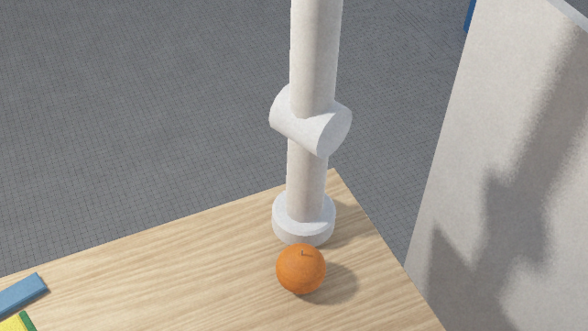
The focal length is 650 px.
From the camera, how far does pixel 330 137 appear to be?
2.423 feet

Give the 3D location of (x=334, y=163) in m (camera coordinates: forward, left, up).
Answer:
(1.905, -0.119, 0.005)

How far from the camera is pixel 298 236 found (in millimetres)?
851

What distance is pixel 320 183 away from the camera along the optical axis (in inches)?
31.94

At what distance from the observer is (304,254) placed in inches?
31.37

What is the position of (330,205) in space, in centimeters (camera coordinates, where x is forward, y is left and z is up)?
(88.1, -4.9, -5.4)

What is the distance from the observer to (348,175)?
1874 millimetres

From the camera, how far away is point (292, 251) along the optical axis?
31.53 inches

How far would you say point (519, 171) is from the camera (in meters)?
0.902

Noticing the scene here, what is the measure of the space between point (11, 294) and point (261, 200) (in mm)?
343

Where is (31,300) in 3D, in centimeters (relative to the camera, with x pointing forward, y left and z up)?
(80.4, 32.2, -16.5)

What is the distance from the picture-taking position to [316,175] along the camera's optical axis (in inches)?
31.30

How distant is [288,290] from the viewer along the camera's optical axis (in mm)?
808

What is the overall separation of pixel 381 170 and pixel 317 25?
1293 millimetres

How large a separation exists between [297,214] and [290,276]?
0.093 meters
